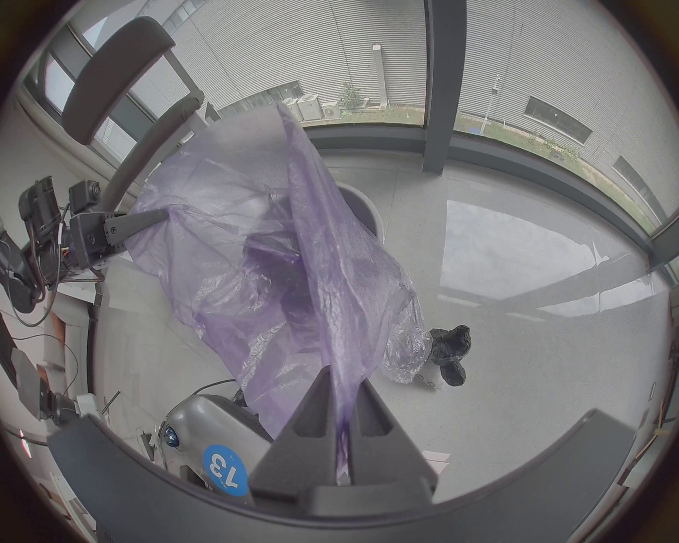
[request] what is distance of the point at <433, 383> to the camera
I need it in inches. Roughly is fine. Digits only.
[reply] 13
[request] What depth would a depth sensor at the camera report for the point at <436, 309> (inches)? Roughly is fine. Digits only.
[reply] 16
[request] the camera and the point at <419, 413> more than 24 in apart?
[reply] No
